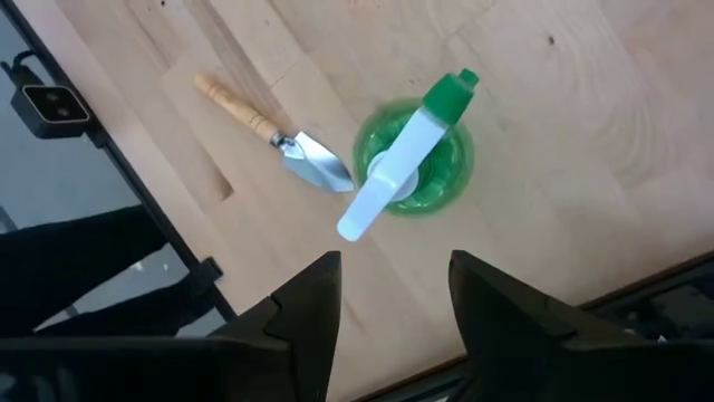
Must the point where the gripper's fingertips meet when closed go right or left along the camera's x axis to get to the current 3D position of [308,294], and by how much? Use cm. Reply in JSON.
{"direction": "left", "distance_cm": 2.1}

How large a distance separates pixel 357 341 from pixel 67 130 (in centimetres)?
36.5

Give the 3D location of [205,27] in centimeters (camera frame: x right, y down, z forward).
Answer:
(-14.1, -16.2, 32.9)

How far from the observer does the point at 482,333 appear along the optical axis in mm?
83

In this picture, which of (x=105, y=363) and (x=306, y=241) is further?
(x=306, y=241)

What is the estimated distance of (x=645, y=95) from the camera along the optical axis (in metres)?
0.251

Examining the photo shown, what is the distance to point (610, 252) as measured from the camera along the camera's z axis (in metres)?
0.283

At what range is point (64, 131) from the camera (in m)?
0.358

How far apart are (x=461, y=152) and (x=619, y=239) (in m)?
0.140

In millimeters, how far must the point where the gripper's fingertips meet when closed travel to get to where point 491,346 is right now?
38

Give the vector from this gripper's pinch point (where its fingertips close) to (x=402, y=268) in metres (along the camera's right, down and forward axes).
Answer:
(0.030, 0.042, 0.227)

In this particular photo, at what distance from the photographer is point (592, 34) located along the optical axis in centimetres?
25.1

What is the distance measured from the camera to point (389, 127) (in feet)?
0.964

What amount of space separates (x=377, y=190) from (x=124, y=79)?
0.339 meters

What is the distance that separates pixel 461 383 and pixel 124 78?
1.476 feet

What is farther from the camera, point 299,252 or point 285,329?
point 299,252

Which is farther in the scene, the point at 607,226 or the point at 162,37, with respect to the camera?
the point at 162,37

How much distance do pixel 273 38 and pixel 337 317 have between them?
0.288 metres

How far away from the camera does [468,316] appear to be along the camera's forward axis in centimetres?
9.1

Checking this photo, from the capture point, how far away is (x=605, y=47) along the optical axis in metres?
0.251

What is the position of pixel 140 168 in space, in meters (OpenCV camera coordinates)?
(-0.239, -0.039, 0.391)

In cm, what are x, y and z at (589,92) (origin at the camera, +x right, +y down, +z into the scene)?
(16.9, -8.1, 26.0)

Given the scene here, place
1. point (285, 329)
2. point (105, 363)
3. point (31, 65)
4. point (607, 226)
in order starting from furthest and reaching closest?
1. point (31, 65)
2. point (607, 226)
3. point (285, 329)
4. point (105, 363)

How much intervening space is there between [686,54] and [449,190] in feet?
0.594

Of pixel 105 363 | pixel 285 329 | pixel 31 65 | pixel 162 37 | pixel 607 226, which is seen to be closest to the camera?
pixel 105 363

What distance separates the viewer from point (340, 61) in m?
0.304

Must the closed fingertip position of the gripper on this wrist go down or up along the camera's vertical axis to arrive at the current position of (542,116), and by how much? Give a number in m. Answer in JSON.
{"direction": "up", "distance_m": 0.084}
